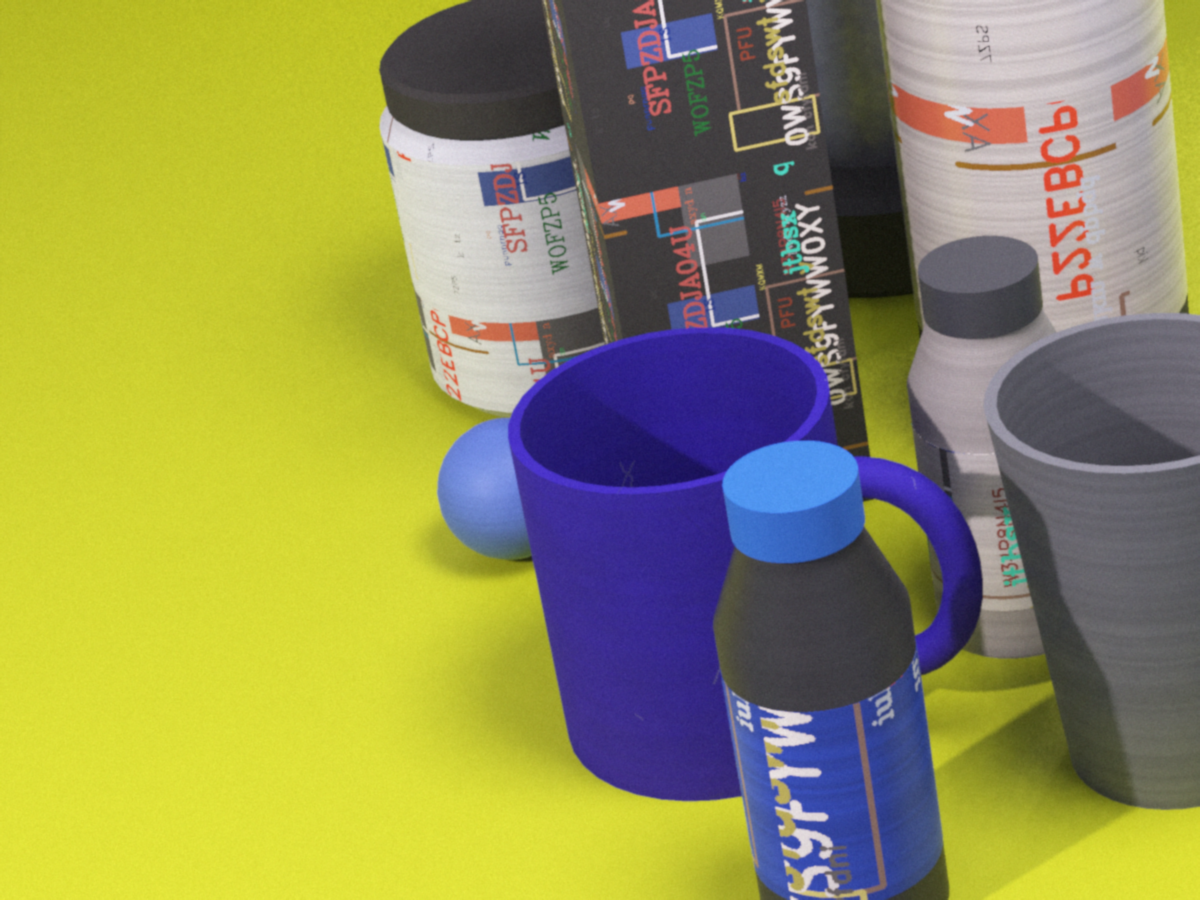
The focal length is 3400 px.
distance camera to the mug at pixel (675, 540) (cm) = 80.9
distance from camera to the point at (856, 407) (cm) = 94.2
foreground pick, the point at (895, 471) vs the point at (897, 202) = point at (895, 471)
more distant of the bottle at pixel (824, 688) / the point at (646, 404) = point at (646, 404)
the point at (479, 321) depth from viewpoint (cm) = 100.9
